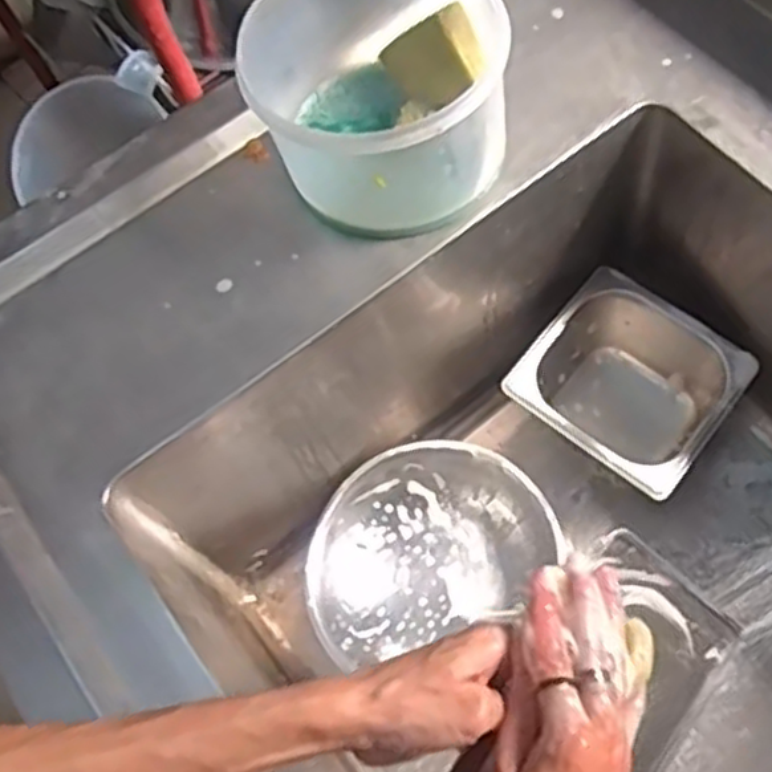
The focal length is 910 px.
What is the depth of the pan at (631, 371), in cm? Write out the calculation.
Edges: (550, 322), (712, 436)
True size ≈ 18.8 cm
Size in the image = √((712 − 550)² + (436 − 322)²) = 198 px
Distance from the camera = focal length × true size ÷ size in the image = 910 × 18.8 ÷ 198 = 86.4 cm
